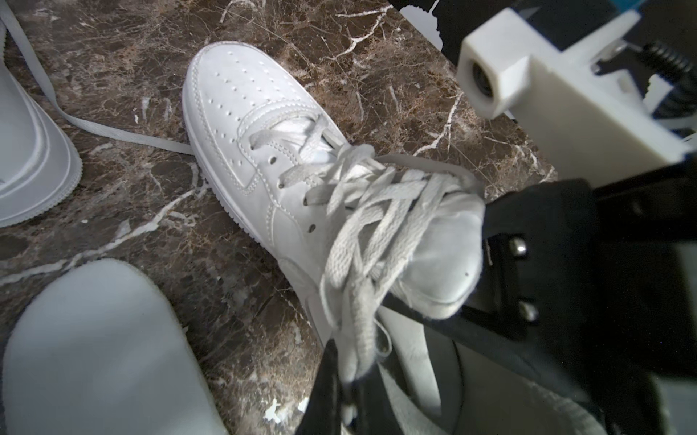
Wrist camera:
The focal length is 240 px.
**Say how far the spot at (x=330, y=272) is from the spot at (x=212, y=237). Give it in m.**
0.146 meters.

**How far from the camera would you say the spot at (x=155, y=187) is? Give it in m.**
0.196 meters.

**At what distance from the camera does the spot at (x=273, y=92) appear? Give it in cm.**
15.3 centimeters.

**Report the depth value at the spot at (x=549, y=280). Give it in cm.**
8.0 centimeters.

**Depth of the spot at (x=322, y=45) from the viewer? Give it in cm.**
31.3 centimeters.

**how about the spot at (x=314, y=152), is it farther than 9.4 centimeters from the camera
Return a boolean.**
True

